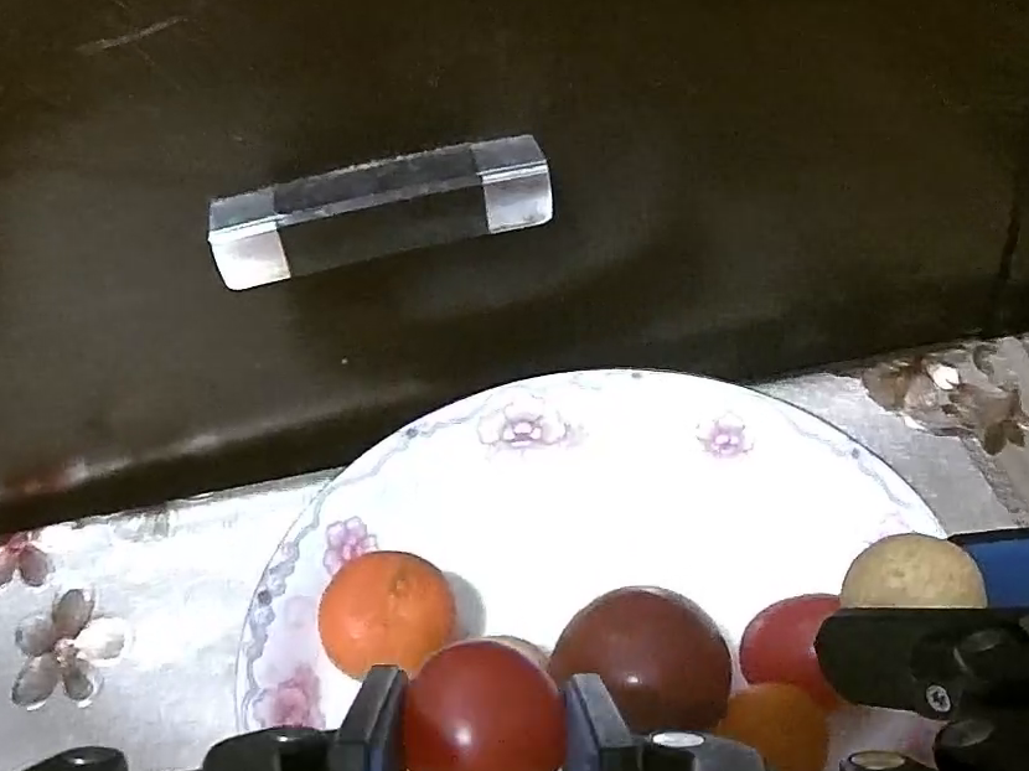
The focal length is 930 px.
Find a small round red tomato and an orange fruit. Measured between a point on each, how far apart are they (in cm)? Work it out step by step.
Small round red tomato: pixel (484, 715), depth ≈ 13.7 cm
Orange fruit: pixel (388, 604), depth ≈ 22.2 cm
Offset across the image ≈ 2.4 cm
Depth offset = 22.2 − 13.7 = 8.5 cm
Distance = √(offset across the image² + depth offset²) = √(2.4² + 8.5²) = 8.8 cm
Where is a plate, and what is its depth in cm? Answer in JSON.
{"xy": [567, 486], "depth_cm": 27.1}
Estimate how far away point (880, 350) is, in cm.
32.0
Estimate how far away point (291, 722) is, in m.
0.215
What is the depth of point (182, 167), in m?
0.225
